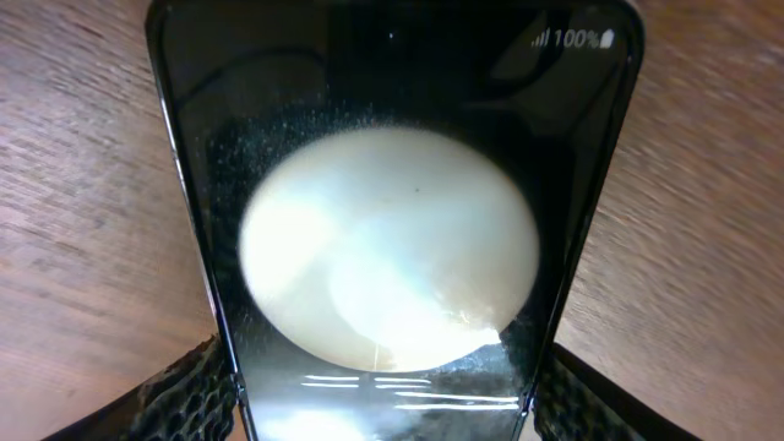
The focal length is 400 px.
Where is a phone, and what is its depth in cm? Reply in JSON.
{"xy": [499, 77], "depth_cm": 6.0}
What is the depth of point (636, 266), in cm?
9.3
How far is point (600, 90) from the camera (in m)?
0.06
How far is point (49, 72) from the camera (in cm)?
7.6
